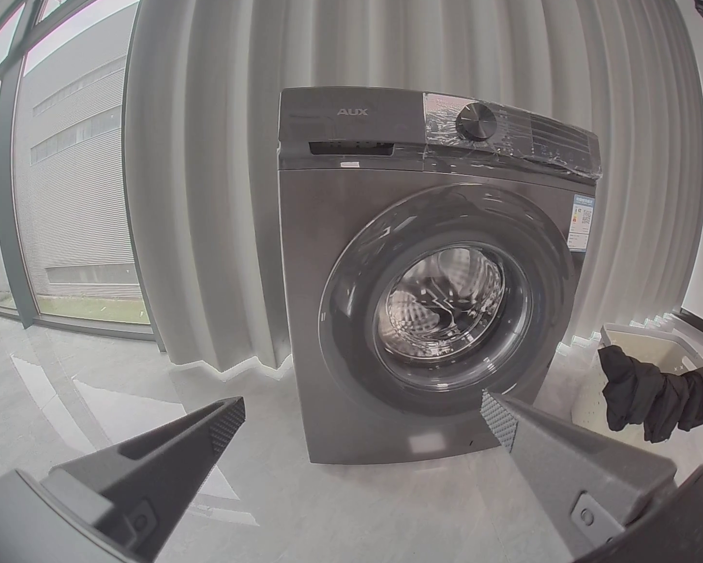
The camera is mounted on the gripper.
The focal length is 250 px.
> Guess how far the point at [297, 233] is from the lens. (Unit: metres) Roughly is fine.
0.38 metres.
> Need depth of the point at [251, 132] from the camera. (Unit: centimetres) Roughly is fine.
65 centimetres.
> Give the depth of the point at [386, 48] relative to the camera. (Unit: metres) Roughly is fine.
0.60 metres.
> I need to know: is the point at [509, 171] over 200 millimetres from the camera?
Yes.
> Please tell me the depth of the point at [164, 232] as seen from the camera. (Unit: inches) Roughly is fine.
30 inches.
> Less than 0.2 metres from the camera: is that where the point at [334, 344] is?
No.
